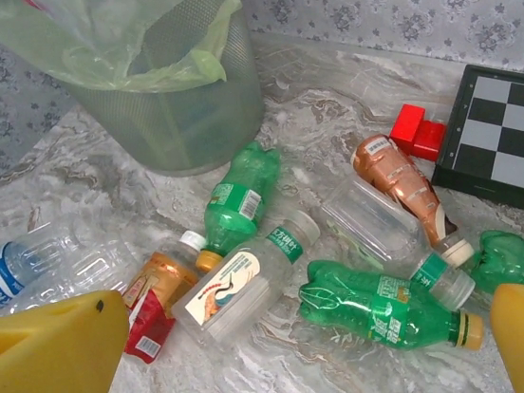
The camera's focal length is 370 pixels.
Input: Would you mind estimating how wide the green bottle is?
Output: 6 centimetres
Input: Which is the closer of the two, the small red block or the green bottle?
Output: the green bottle
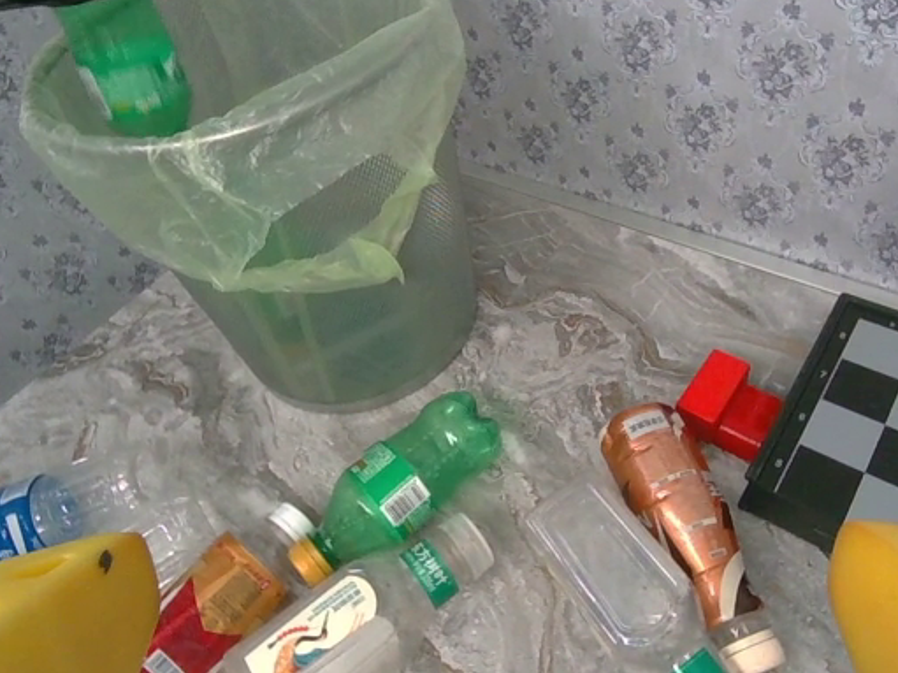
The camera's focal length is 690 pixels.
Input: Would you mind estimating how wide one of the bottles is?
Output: 6 centimetres
